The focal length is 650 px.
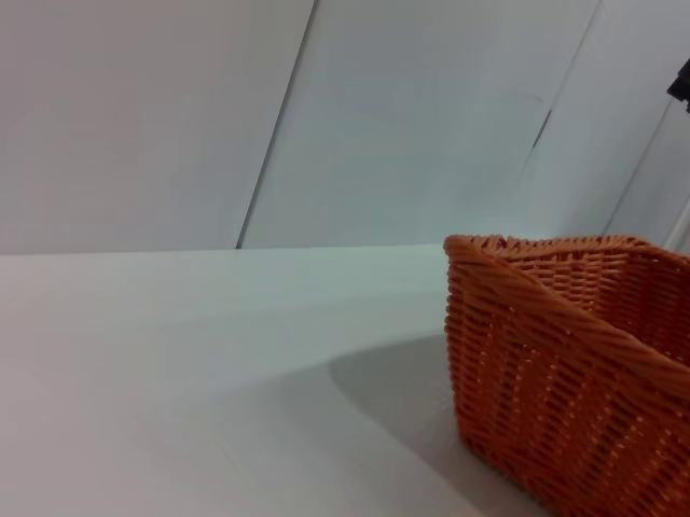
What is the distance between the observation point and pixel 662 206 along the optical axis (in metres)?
1.109

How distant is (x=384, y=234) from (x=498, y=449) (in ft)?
0.964

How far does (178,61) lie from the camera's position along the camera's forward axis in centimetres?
40.0

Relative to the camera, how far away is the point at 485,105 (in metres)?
0.615

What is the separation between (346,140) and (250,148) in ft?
0.289

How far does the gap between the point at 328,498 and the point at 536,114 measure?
0.506 metres

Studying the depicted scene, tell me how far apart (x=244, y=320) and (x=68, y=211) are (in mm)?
127

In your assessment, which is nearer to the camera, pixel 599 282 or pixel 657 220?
pixel 599 282

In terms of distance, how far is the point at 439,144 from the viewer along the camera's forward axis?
0.602 metres

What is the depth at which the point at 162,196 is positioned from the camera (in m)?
0.444

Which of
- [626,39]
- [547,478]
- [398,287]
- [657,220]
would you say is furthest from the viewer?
[657,220]

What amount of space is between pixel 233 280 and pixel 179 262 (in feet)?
0.131

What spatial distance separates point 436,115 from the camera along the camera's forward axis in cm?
57.4

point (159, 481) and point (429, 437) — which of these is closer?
point (159, 481)

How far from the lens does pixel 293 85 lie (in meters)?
0.461

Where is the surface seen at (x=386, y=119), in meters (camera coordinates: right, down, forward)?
(0.040, -0.116, 0.536)

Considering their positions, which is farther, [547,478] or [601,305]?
[601,305]

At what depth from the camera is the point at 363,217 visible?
592 mm

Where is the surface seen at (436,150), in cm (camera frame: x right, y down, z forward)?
(9.0, -10.2, 60.2)

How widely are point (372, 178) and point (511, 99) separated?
17.8 centimetres

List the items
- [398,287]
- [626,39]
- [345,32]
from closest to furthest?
[345,32], [398,287], [626,39]

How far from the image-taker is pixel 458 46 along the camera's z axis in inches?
21.51

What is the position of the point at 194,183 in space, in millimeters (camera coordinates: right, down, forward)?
(-99, -54, 455)
